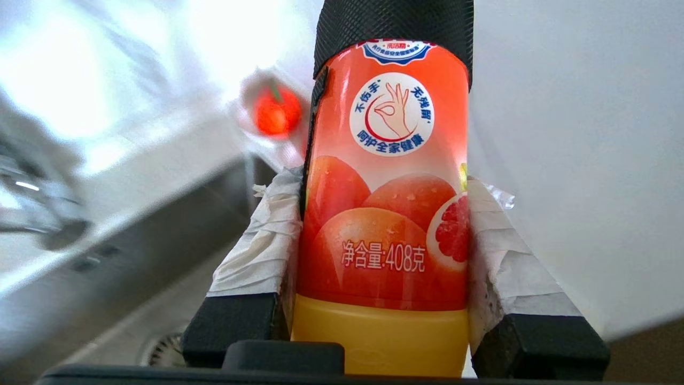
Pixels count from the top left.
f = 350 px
the depth at point (x=594, y=91)? I need it in cm.
Answer:
30.0 centimeters
Point (x=484, y=292) or point (x=176, y=236), farther from camera?
Answer:
Point (x=176, y=236)
The orange bottle at (x=381, y=213) is how far from the camera? I need it in cm.
Answer:
9.8 centimeters
How far do you reckon the orange bottle at (x=381, y=213) is from point (x=33, y=244)? I need it in cm.
Answer:
48.3 centimeters
Say the depth of point (x=371, y=275). I need it in cm.
Answer:
9.6 centimeters
Estimate the distance from the camera to point (x=428, y=139). I need it in cm.
Answer:
10.2 centimeters
Give an estimate of the distance between point (x=371, y=275) and point (x=484, y=292). I need it in cm.
Answer:
3.1 centimeters
